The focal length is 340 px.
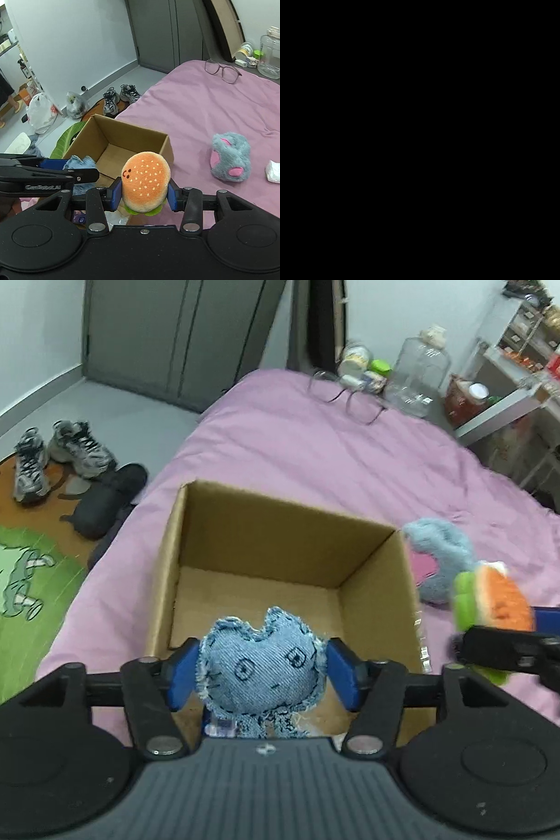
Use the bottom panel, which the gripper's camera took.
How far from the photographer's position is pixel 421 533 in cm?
32.1

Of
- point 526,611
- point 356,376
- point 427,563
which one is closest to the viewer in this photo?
point 526,611

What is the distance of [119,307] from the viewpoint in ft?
3.051

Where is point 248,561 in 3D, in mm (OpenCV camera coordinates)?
(-25, 1, 266)

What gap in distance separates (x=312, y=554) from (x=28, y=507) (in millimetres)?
873

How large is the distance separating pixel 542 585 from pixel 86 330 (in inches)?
65.31

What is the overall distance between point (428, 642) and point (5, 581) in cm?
85.0

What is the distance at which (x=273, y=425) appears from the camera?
0.428 meters

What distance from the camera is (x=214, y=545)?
251 millimetres

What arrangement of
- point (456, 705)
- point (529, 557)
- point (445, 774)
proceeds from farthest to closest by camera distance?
point (529, 557) > point (456, 705) > point (445, 774)

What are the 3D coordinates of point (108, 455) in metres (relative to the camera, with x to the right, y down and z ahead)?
(-0.489, -0.304, 0.865)

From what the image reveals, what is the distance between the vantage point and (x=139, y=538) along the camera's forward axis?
0.278 m

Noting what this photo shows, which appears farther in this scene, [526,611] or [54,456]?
[54,456]

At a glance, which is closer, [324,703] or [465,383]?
[324,703]

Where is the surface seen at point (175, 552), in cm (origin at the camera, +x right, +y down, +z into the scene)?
(-6.1, -0.5, 19.3)

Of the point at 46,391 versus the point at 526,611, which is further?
the point at 46,391

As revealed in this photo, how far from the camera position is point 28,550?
68.1 centimetres

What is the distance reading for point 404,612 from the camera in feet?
0.696

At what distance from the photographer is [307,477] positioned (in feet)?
1.273

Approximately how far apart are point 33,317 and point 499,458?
1.611 metres

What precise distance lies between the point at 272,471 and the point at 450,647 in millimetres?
268

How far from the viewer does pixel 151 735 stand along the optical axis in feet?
0.200

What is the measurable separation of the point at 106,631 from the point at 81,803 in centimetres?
20.4
